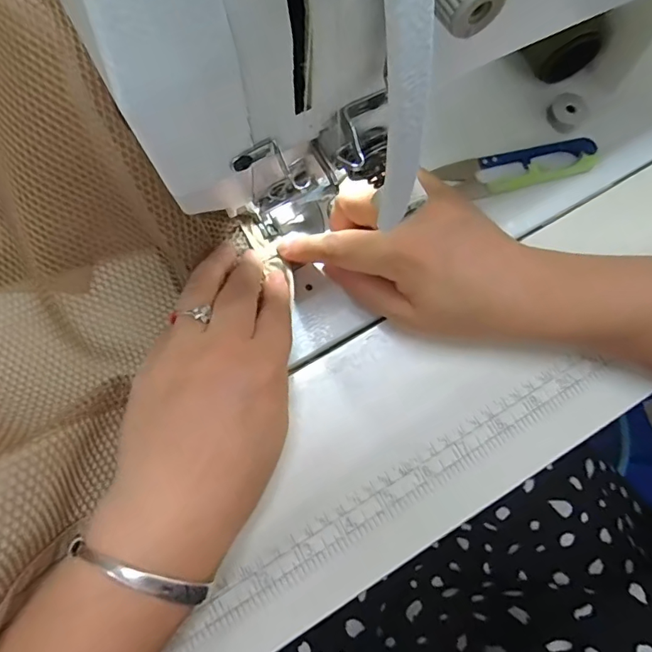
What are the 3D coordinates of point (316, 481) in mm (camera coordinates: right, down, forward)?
(-5, 86, 278)

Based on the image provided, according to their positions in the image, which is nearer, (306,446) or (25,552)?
(25,552)

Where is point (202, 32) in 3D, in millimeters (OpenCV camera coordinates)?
(-27, -65, 105)

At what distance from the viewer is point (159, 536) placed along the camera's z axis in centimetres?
20.4

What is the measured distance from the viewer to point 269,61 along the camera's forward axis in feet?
0.392

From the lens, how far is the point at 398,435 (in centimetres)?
28.4

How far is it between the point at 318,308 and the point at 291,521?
120 mm

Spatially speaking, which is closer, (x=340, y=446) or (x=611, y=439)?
(x=340, y=446)

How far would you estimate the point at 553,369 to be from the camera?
0.293 metres

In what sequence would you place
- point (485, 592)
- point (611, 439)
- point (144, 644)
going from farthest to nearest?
point (611, 439)
point (485, 592)
point (144, 644)

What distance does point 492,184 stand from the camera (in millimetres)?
315

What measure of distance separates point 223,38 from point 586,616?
0.290 metres

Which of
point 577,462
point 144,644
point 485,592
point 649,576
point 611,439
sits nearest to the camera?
point 144,644

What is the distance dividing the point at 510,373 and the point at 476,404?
2.8 centimetres

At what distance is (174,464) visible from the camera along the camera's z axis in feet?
0.686

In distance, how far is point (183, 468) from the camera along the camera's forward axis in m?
0.208

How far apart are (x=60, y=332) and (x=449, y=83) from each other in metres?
0.311

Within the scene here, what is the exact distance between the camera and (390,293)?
0.268 metres

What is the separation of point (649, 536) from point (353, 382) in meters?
0.388

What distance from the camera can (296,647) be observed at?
420 mm

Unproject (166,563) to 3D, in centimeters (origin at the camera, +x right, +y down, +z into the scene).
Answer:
(-6.3, 9.4, 20.3)

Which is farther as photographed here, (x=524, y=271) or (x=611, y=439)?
(x=611, y=439)

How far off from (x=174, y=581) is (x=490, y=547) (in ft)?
1.090
